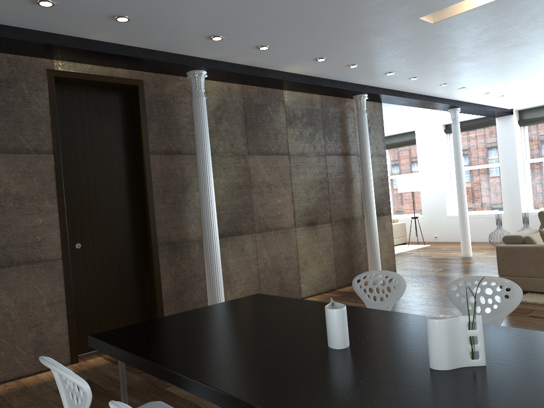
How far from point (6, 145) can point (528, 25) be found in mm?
5318

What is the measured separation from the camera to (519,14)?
15.1 feet

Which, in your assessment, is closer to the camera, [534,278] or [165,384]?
[165,384]

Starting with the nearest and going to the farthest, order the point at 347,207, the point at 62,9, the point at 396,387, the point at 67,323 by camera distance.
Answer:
the point at 396,387 → the point at 62,9 → the point at 67,323 → the point at 347,207

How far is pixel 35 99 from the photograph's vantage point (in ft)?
14.4

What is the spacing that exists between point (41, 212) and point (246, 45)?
257 cm

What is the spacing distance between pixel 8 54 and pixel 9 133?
0.72 meters

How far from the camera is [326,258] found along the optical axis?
687cm

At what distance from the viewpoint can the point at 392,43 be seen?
17.0 feet

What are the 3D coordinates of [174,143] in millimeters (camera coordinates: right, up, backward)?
(-1100, 681, -5318)

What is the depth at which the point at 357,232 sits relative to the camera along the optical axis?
737 centimetres

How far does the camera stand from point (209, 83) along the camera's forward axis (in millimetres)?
5679

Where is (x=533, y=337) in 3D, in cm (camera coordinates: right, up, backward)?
(104, -53, -187)

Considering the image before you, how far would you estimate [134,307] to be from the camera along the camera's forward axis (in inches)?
203

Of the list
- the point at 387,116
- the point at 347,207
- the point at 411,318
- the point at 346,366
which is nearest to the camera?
the point at 346,366

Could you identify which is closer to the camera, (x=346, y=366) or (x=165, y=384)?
(x=346, y=366)

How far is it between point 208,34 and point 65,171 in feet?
6.48

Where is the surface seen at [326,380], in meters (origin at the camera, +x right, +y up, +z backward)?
(0.19, -0.60, -1.62)

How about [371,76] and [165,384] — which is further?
[371,76]

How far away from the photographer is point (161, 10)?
12.6 ft

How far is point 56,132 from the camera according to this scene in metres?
4.48

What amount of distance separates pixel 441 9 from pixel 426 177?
8.14 m

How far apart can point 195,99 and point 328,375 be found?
4.13 metres
